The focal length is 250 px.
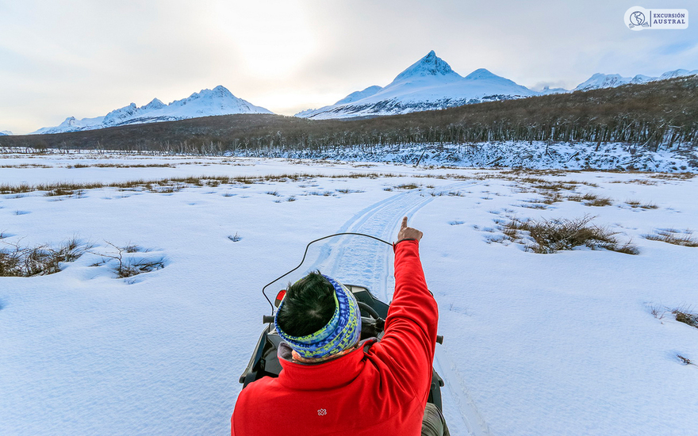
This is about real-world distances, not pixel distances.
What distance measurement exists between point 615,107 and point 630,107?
2195mm

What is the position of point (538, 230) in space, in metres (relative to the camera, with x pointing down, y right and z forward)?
(0.26, 3.97, 5.27)

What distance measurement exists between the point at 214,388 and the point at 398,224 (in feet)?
16.9

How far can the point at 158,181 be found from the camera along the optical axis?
1280 cm

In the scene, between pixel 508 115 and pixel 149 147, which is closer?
pixel 508 115

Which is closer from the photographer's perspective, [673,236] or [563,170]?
[673,236]

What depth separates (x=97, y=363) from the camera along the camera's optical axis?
1.96 metres

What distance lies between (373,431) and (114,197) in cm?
1072

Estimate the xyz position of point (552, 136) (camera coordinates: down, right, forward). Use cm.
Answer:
(-1497, 3746, 4622)

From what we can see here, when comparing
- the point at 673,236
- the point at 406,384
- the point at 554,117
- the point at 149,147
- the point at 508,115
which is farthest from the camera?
the point at 149,147

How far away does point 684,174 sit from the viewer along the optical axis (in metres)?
24.1

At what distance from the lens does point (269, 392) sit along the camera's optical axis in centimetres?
93

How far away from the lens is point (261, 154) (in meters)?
67.4

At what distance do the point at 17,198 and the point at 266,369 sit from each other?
11.1 metres

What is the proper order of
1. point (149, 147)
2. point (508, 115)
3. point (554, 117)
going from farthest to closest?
point (149, 147) → point (508, 115) → point (554, 117)

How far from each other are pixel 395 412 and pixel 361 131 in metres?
72.0

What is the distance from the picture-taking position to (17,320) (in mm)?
2305

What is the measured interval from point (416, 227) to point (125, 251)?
578cm

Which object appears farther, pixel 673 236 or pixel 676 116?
pixel 676 116

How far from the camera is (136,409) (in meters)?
1.64

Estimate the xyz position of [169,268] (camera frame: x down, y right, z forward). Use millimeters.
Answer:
(727, -2592, 3621)

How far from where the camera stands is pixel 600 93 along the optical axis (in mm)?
62812

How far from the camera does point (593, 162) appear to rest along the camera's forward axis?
1377 inches
